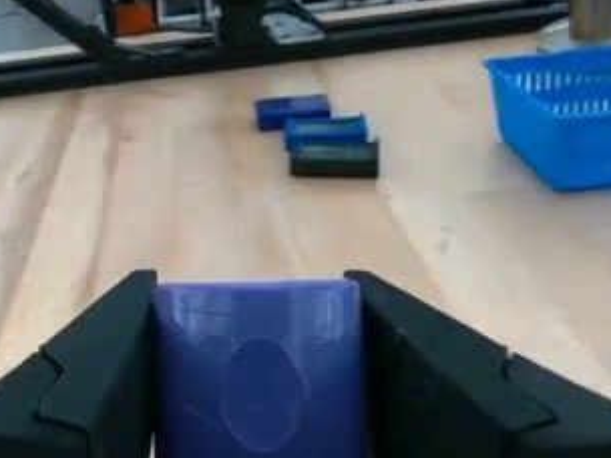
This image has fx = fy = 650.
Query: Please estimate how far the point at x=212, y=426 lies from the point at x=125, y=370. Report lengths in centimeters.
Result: 1.6 centimetres
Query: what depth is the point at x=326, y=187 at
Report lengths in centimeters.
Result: 45.3 centimetres
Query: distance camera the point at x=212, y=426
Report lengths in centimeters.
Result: 8.1 centimetres
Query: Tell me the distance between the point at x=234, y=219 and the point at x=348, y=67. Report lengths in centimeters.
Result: 30.0 centimetres
